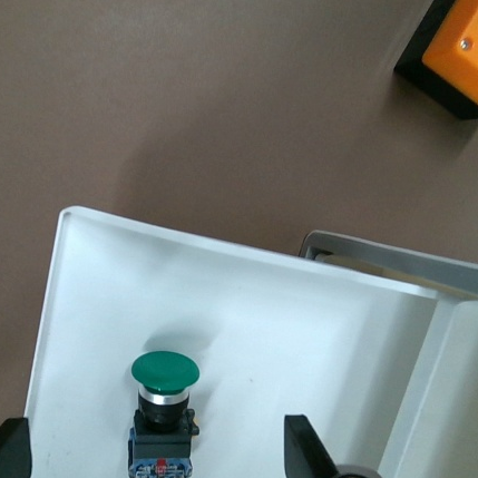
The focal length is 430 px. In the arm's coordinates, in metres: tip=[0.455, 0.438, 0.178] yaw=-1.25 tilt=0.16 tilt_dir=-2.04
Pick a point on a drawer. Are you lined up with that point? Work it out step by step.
Drawer: at (54, 321)
Where the gripper would land: (147, 331)
Offset right in the picture: about -0.053 m
Offset up in the picture: about 0.010 m
Picture right, in the arm's axes = (cos(yaw), sin(yaw)) = (cos(-1.25), sin(-1.25)) = (0.315, -0.949)
Picture up, in the arm's axes = (-sin(yaw), cos(yaw)) = (0.949, 0.315)
Move = offset right * picture right + offset up * picture up = -0.053 * (0.315, -0.949) + 0.010 * (0.949, 0.315) = (-0.007, 0.053) m
Target = tip + move = (0.455, 0.438) + (-0.007, 0.053) = (0.448, 0.491) m
Length of the move = sqrt((-0.007)^2 + 0.053^2) = 0.053 m
Lined up (within 0.02 m)? 0.053 >= 0.02, so no
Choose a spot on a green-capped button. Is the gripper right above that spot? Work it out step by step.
Green-capped button: at (164, 373)
Where the gripper would land: (147, 331)
Offset right in the picture: about 0.008 m
Offset up in the picture: about -0.015 m
Picture right, in the arm's axes = (cos(yaw), sin(yaw)) = (cos(-1.25), sin(-1.25)) = (0.315, -0.949)
Picture up, in the arm's axes = (-sin(yaw), cos(yaw)) = (0.949, 0.315)
Move = offset right * picture right + offset up * picture up = 0.008 * (0.315, -0.949) + (-0.015) * (0.949, 0.315) = (-0.012, -0.012) m
Target = tip + move = (0.455, 0.438) + (-0.012, -0.012) = (0.443, 0.426) m
Length of the move = sqrt((-0.012)^2 + (-0.012)^2) = 0.017 m
Lined up (within 0.02 m)? 0.017 < 0.02, so yes
